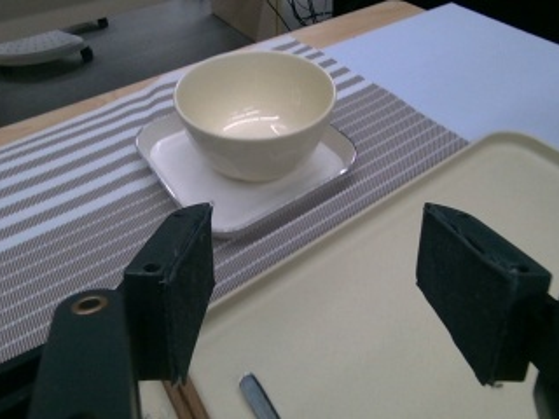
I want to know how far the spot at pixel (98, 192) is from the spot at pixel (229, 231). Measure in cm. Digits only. 12.2
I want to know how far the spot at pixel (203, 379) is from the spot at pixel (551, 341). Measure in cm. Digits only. 18.2
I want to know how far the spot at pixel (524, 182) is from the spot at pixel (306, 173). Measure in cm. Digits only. 17.9
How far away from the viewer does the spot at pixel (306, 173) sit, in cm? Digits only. 31.6
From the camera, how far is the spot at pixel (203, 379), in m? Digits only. 0.208
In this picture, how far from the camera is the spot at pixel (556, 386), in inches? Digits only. 2.5
